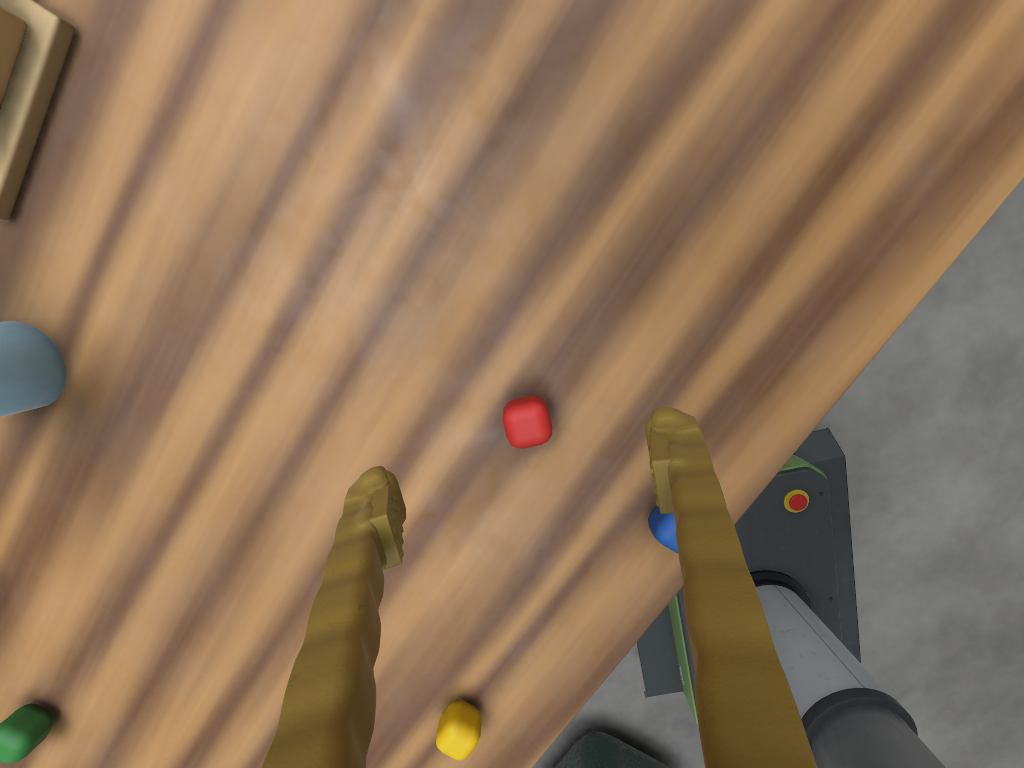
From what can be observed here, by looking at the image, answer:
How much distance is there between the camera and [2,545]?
280 millimetres

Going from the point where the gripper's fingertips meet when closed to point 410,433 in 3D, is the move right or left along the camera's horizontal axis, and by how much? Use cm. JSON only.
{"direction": "left", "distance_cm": 6.5}

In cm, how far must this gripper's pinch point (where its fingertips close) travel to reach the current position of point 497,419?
8.7

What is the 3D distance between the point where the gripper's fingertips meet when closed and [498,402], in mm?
86

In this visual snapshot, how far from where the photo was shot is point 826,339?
9.53 inches

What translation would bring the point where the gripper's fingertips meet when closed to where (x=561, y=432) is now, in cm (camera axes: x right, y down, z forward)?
(2.5, -0.3, 8.6)

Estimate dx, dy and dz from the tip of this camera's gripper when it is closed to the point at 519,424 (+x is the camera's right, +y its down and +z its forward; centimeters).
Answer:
(0.0, -1.1, 5.8)

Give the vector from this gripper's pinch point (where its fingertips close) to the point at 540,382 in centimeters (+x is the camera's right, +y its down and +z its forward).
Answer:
(1.2, -3.3, 8.0)

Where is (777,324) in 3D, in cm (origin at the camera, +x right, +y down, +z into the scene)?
(14.9, -3.3, 24.1)

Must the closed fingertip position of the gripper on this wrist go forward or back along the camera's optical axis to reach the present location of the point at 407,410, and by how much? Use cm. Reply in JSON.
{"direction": "forward", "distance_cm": 8.5}

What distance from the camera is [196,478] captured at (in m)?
0.27

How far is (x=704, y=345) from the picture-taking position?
9.60 inches

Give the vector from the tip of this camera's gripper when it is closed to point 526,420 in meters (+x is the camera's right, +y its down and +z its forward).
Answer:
(0.004, -0.013, 0.058)

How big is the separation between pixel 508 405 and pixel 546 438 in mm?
27

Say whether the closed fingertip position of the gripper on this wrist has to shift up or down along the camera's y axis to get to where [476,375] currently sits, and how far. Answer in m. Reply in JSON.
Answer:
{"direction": "up", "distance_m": 0.037}

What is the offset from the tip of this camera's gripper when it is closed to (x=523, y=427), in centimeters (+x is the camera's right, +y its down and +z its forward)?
(0.2, -0.9, 5.9)

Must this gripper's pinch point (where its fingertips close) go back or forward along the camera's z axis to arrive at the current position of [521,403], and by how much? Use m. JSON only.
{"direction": "forward", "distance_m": 0.063}

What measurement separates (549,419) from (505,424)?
24 millimetres

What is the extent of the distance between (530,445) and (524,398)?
26 mm

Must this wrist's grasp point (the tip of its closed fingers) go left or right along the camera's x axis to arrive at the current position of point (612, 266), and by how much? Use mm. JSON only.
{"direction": "right", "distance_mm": 51}
